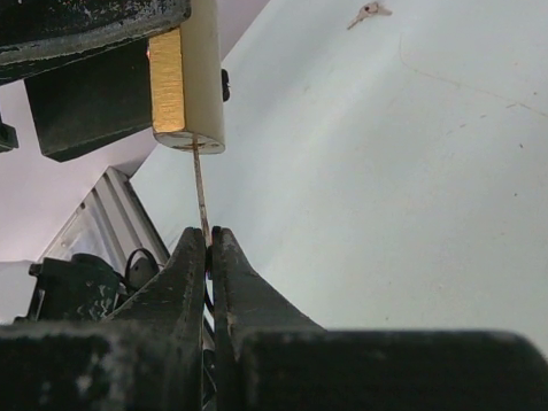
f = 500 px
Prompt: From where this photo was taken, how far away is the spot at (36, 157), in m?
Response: 0.658 metres from the camera.

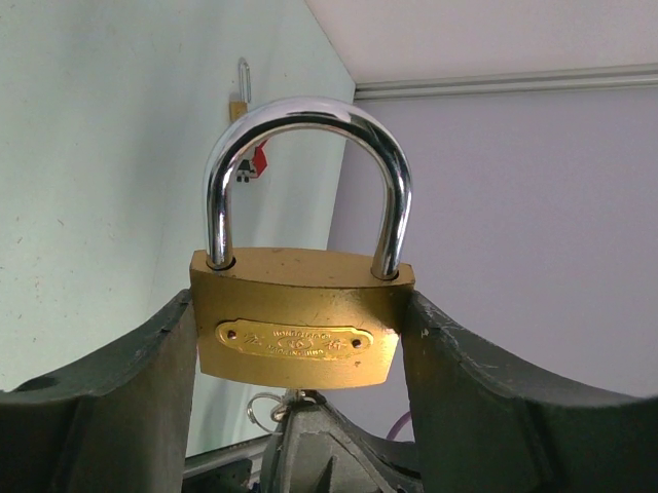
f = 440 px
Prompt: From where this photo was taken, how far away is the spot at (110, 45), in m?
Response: 0.398 metres from the camera.

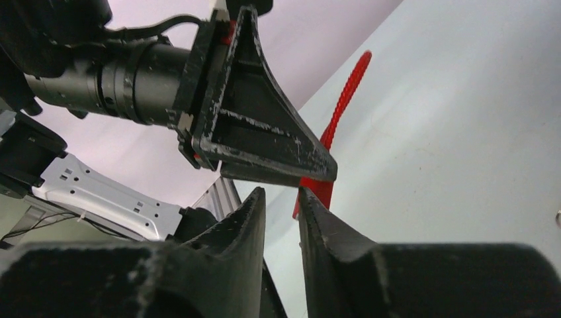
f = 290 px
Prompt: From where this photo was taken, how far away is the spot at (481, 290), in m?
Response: 0.032 metres from the camera.

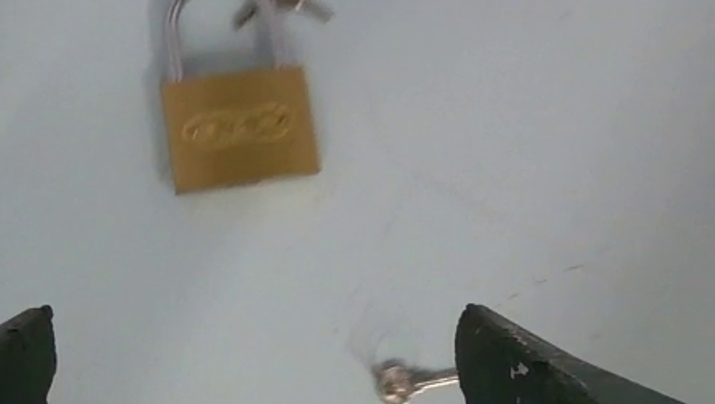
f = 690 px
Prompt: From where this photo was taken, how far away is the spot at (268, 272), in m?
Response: 0.317 metres from the camera.

